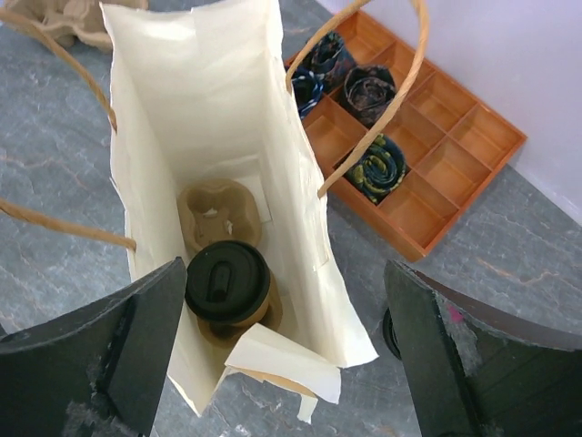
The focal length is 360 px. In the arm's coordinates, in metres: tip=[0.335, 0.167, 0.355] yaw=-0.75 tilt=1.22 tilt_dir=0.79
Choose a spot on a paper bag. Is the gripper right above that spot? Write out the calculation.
Paper bag: at (243, 123)
Spot straight below the gripper: (268, 323)
Offset right in the picture ≈ -0.031 m
Offset up in the picture ≈ 0.191 m
Picture right, in the arm's axes = (cos(yaw), sin(yaw)) = (cos(-0.75), sin(-0.75)) = (0.732, -0.682)
Picture up, in the arm's axes = (-sin(yaw), cos(yaw)) = (0.682, 0.732)
Move = offset right × picture right + offset up × picture up = -0.031 × (0.732, -0.682) + 0.191 × (0.682, 0.732) = (0.108, 0.161) m
New position = tip + move = (0.335, 0.167) + (0.108, 0.161) = (0.443, 0.328) m
Distance to move = √(0.108² + 0.161²) = 0.194 m
Lined up (within 0.02 m)? 0.194 ≥ 0.02, so no
